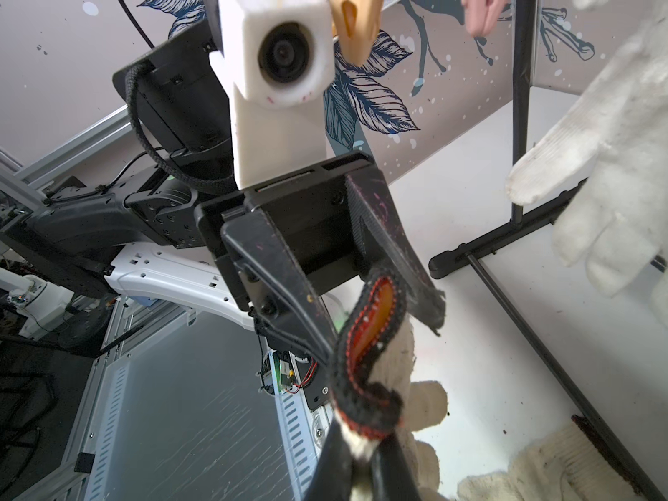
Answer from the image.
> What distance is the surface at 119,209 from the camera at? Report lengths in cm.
I'd say 27.6 centimetres.
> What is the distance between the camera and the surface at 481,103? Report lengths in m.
The depth is 0.731 metres.
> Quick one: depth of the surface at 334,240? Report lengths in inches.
The camera is 6.9 inches from the surface at 334,240.
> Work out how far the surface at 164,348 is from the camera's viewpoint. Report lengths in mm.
It's 687 millimetres away.
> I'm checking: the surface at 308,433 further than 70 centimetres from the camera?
No.
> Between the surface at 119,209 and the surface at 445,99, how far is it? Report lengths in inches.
Somewhere around 28.2 inches.
